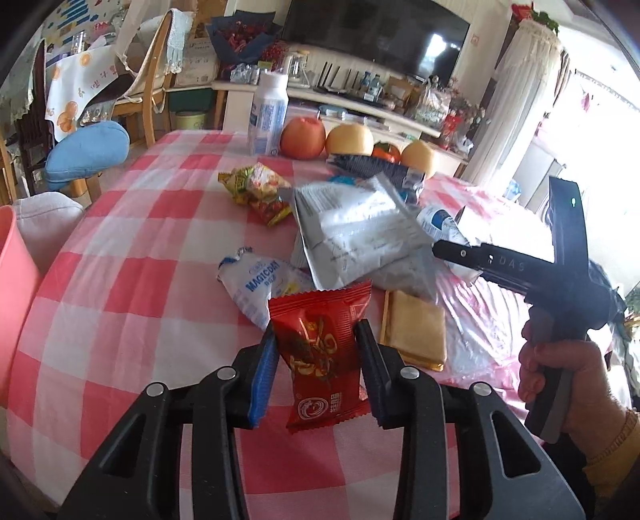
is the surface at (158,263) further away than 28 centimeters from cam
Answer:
No
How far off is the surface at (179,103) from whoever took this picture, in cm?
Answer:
Approx. 105.3 centimeters
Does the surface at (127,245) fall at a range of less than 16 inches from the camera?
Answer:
Yes
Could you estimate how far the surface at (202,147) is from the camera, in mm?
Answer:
Approx. 345 millimeters
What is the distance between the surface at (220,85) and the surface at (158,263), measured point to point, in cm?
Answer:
Approx. 133.7 centimeters
